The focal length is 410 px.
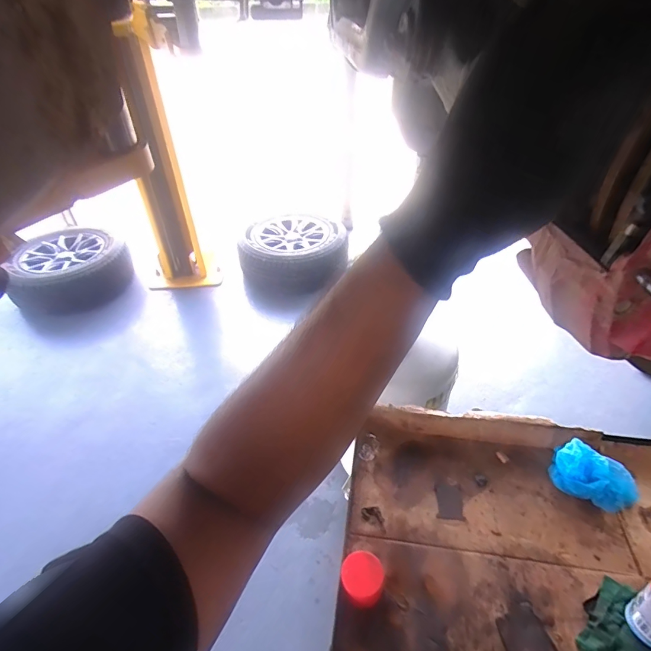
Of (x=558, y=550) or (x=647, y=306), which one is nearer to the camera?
(x=647, y=306)

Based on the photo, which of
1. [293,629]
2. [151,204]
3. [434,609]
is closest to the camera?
[434,609]

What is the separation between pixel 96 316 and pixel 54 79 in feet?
8.58

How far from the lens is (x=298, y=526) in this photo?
1590mm

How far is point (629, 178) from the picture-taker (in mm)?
214

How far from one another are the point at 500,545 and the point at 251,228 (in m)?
2.36

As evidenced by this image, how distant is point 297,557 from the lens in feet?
4.95

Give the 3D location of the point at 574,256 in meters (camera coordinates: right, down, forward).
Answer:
(0.146, -0.040, 0.238)

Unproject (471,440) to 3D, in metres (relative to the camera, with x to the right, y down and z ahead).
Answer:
(0.304, 0.240, 0.845)

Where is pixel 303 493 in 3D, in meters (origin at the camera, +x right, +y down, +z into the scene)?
(-0.016, 0.122, 0.296)

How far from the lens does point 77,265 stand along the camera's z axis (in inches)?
99.16

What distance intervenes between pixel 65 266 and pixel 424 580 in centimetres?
266.1

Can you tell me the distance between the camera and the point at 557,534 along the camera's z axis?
0.69 metres

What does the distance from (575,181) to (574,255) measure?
0.152 feet

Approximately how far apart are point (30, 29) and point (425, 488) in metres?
0.81

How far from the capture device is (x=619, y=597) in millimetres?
625

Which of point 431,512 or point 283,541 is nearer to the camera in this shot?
point 431,512

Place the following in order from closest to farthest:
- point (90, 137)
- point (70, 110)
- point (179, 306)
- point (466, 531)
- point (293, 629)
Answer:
point (70, 110) < point (90, 137) < point (466, 531) < point (293, 629) < point (179, 306)

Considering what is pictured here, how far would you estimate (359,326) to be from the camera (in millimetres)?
216

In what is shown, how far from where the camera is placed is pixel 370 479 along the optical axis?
31.18 inches

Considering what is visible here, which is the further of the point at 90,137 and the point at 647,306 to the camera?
the point at 90,137

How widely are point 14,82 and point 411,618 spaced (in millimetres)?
756

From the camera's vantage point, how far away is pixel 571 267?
9.46 inches
